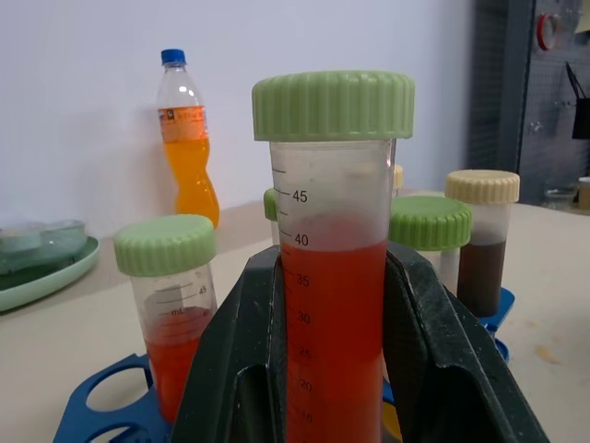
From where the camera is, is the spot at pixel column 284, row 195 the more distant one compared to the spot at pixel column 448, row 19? no
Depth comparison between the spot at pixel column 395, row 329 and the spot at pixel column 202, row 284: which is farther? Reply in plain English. Checking the spot at pixel column 395, row 329 against the spot at pixel column 202, row 284, the farther from the camera turns out to be the spot at pixel column 202, row 284.
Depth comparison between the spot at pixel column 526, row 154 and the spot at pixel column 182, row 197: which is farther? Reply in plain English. Between the spot at pixel column 526, row 154 and the spot at pixel column 182, row 197, the more distant from the lens is the spot at pixel column 526, row 154.
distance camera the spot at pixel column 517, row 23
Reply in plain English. The camera is separated from the spot at pixel column 517, row 23 by 0.915 meters.
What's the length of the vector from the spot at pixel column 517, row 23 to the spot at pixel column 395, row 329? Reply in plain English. The real-world distance between the spot at pixel column 517, row 23 and the spot at pixel column 395, row 329 is approximately 1.136 meters.
